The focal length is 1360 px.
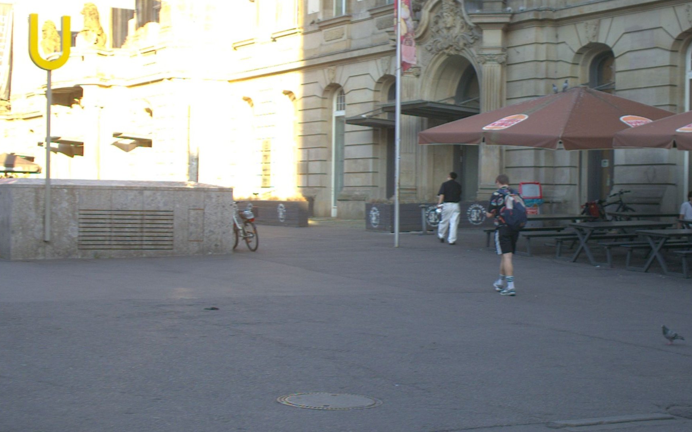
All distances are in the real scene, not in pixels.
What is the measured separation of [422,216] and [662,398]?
2423cm

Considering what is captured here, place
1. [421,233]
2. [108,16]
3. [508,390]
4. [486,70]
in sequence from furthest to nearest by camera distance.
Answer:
[108,16]
[486,70]
[421,233]
[508,390]

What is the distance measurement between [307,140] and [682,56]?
21.3m

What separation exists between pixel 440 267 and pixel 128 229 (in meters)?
6.10

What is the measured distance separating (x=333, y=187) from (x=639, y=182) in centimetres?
1674

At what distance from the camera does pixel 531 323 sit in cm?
1590

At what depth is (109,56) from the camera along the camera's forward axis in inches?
2298

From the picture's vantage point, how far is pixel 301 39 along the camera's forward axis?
165 feet

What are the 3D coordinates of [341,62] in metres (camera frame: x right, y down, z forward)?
(-0.14, -5.29, 47.25)

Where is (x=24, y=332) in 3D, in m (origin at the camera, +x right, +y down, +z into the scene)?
(-3.21, 1.15, 13.61)

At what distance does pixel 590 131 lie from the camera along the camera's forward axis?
85.7 ft

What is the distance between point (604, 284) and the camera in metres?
21.3

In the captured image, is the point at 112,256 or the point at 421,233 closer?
the point at 112,256

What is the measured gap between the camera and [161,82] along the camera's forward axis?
56623mm

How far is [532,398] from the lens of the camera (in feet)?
34.5

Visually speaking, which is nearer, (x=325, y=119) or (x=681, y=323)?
(x=681, y=323)

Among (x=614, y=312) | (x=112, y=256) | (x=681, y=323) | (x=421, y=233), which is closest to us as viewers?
(x=681, y=323)

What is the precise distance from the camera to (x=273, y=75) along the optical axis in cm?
5256

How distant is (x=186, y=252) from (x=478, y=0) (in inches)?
578

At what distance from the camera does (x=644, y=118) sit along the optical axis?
1083 inches

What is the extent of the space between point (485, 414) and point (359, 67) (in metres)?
37.2

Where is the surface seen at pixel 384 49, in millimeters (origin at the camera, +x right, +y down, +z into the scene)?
(1259, -5377, 44185)

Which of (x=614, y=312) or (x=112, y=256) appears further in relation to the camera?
(x=112, y=256)
